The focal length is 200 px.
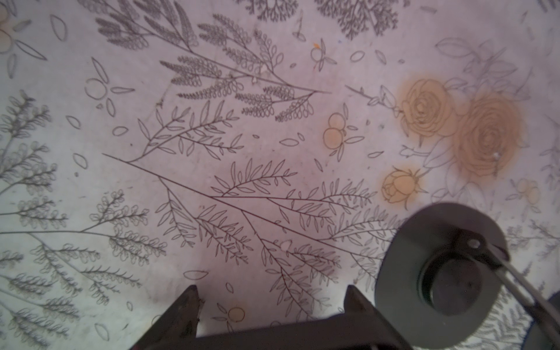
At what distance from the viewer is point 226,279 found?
0.10 meters

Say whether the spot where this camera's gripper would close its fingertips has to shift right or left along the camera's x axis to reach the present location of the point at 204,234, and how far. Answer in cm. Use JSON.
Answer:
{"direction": "left", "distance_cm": 3.2}

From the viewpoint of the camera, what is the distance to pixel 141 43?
0.272 ft

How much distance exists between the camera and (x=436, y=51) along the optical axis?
0.10 meters

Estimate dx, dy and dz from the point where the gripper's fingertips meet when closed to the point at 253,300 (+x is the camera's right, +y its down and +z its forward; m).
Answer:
(-0.009, 0.006, 0.009)

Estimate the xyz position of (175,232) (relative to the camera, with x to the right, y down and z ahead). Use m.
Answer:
(-0.046, 0.022, 0.094)

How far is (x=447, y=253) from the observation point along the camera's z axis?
0.11 m

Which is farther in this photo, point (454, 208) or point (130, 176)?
point (454, 208)

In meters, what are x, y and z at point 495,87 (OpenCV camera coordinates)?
(0.120, -0.048, 0.105)

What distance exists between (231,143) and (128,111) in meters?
0.04

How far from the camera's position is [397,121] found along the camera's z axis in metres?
0.10

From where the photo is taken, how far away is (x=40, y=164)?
8.4 cm

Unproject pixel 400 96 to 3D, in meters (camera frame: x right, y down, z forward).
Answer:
(0.065, -0.041, 0.099)

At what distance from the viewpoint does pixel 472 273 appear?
4.32 inches

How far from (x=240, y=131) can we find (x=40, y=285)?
113 mm

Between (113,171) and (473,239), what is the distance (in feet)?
0.59

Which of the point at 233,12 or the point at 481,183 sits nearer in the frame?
the point at 233,12

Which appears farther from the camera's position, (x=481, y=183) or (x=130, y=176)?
(x=481, y=183)

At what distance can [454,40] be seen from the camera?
3.91 inches

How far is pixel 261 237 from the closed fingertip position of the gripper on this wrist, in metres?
0.03

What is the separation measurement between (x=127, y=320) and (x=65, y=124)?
0.09m

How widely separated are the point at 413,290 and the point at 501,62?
0.12m

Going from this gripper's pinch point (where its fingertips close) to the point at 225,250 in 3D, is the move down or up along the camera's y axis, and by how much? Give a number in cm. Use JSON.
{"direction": "up", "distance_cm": 2.0}

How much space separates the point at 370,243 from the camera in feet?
0.35

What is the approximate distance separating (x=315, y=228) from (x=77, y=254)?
11.3 centimetres
